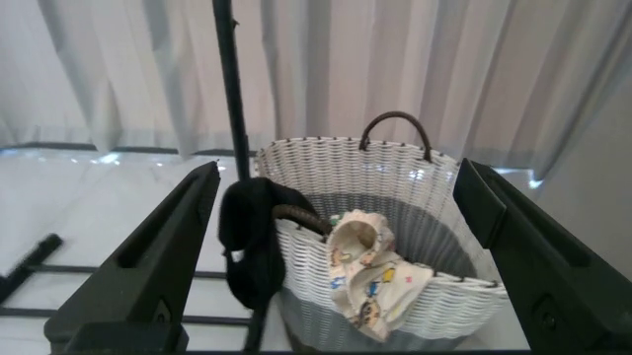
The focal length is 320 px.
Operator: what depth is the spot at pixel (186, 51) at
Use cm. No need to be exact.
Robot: approx. 127 cm
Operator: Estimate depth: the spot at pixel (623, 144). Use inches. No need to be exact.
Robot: approx. 34 in
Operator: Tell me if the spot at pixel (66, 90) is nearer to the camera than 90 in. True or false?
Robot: true
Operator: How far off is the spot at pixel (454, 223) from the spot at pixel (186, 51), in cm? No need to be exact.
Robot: approx. 118 cm
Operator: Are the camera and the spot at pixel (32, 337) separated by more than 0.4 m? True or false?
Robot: true
